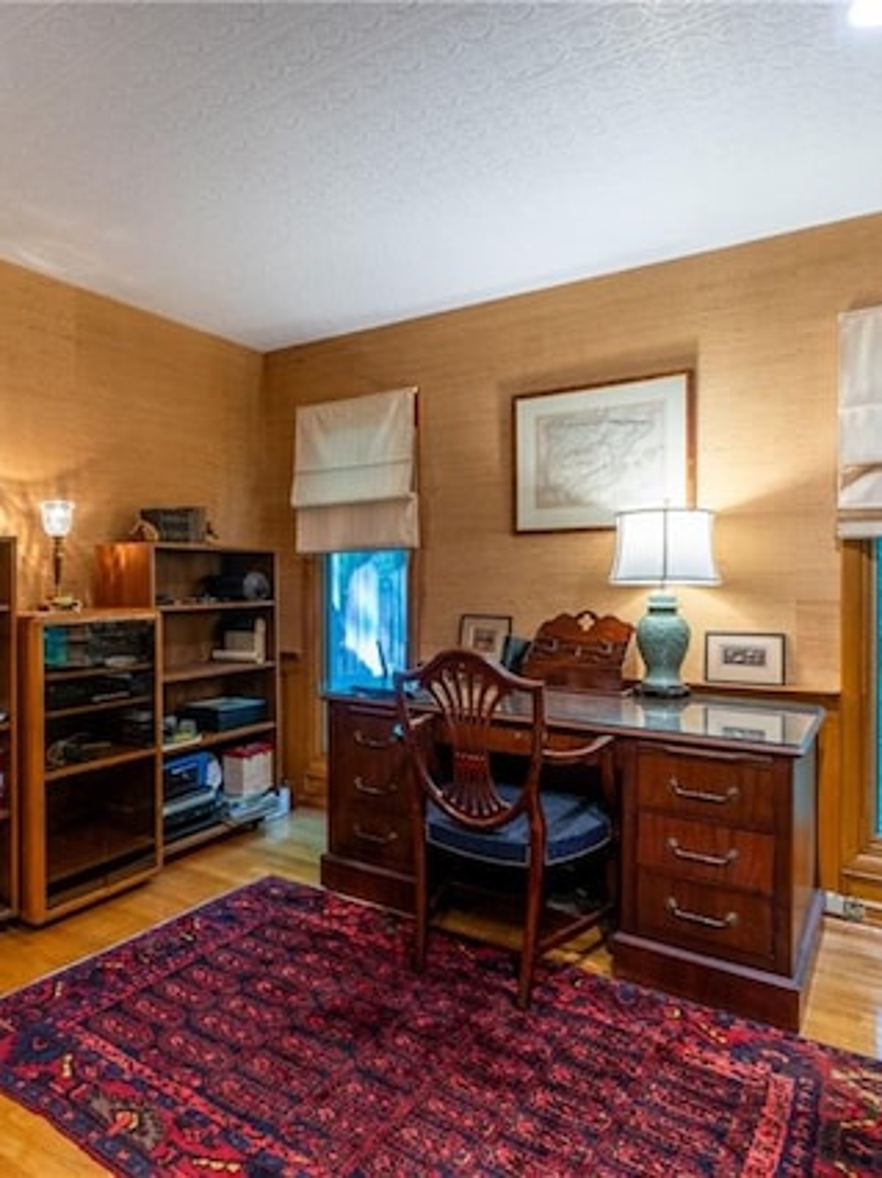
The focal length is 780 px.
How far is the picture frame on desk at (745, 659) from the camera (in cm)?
298.8
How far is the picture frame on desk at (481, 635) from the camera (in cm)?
360.2
